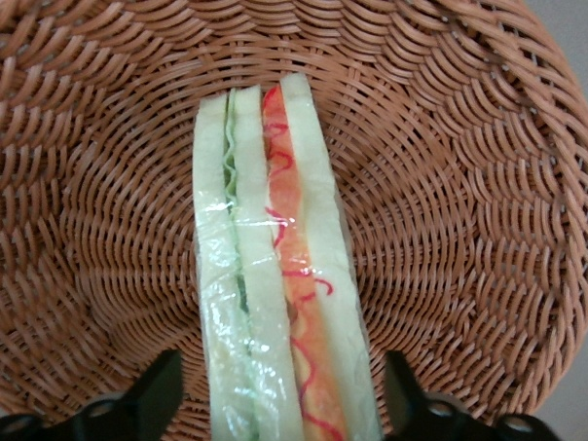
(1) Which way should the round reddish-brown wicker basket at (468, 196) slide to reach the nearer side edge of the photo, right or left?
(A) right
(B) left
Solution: (A)
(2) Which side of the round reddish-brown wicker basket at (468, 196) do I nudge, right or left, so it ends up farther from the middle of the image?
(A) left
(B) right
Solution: (A)
